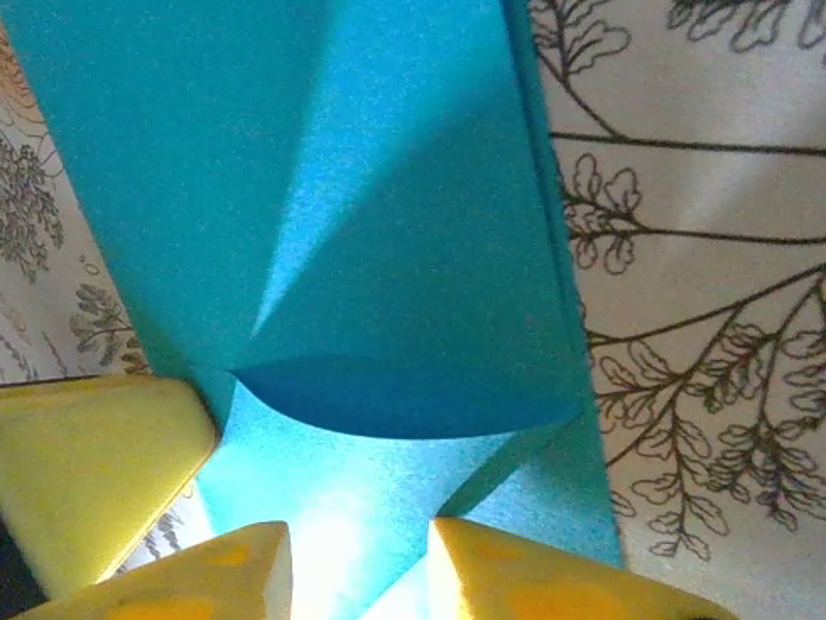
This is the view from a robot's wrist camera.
The Euclidean distance from the gripper fingertips to the fern-print table cover near (713, 26) is 3 inches.
To aim directly at the teal paper sheet near (286, 85), the end effector must shift, in its own camera frame, up.
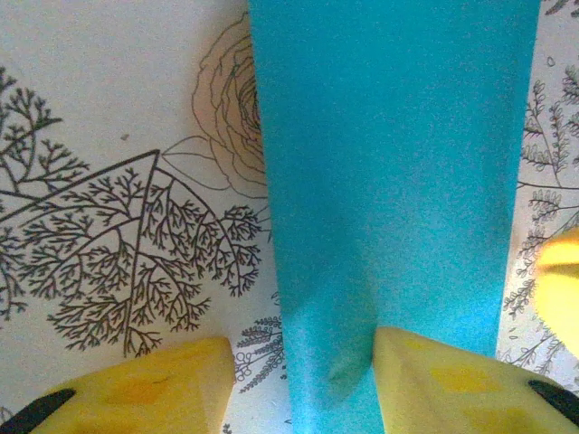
The Euclidean distance from the gripper fingertips to the teal paper sheet near (393, 99) is 3 inches.
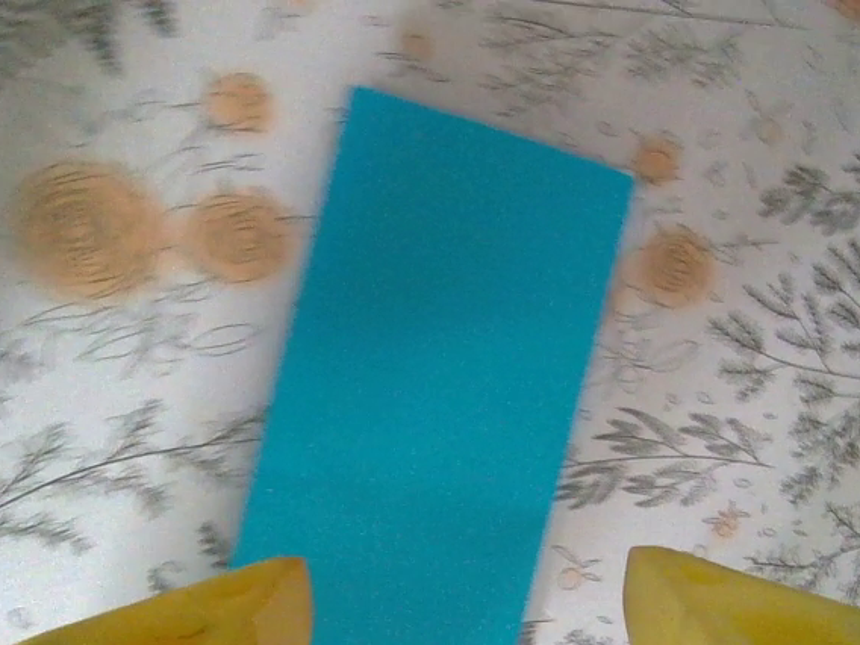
The Euclidean distance from the gripper fingertips to the teal paper sheet near (448, 309) is 4 inches.
